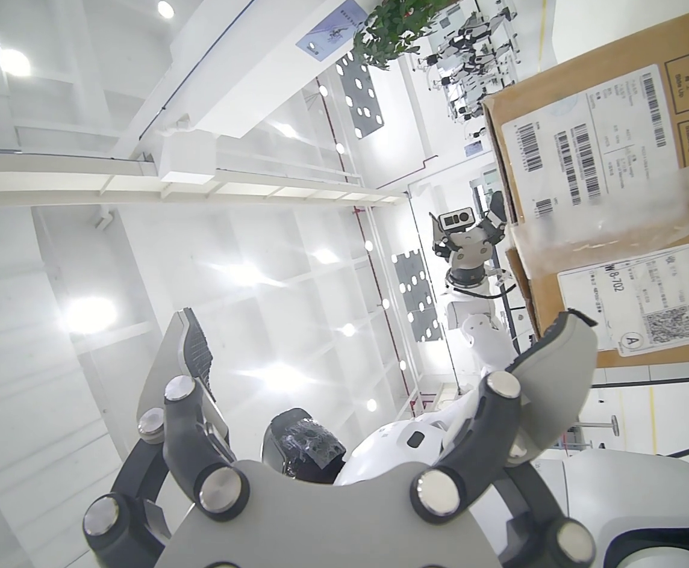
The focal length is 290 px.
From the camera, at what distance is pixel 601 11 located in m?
0.36

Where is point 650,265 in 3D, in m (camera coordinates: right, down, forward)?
(0.214, -0.012, 0.198)

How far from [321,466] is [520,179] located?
66.8cm

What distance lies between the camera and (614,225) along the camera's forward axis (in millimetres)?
199

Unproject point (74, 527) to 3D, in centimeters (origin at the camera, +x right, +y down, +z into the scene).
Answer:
(-279.0, 253.9, 288.5)

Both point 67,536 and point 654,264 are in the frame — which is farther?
point 67,536

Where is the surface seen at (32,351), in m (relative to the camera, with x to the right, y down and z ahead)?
(-3.349, 0.735, 3.010)

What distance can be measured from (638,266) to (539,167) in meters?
0.10

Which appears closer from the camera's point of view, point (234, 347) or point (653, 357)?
point (653, 357)

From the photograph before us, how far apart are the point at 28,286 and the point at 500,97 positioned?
15.099ft

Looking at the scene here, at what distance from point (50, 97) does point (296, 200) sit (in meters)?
3.62

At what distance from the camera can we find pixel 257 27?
2.81 metres

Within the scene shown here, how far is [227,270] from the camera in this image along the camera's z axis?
15.452 feet

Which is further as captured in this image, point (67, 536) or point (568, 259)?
point (67, 536)

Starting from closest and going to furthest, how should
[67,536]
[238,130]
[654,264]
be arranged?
[654,264]
[67,536]
[238,130]

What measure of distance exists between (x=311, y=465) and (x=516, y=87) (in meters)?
0.73

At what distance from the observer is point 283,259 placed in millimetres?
5411

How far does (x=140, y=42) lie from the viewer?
12.098ft

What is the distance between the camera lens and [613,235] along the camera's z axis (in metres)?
0.20

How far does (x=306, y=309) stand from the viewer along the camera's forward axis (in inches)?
217.17

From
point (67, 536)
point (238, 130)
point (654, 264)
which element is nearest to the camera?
point (654, 264)

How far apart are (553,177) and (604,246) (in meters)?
0.06

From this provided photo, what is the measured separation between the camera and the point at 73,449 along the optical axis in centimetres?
307.6
